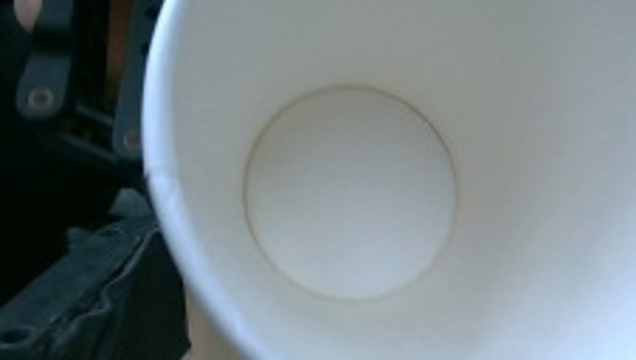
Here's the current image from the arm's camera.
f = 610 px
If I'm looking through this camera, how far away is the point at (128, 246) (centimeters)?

Somewhere near 8.1 cm.

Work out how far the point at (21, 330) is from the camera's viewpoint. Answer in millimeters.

About 64 mm.

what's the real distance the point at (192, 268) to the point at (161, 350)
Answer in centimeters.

Around 2.8 cm, point to point.

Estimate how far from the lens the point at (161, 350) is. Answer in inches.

Around 3.3 in.

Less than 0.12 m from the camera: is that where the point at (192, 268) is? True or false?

True

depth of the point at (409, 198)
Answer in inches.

5.0 in.

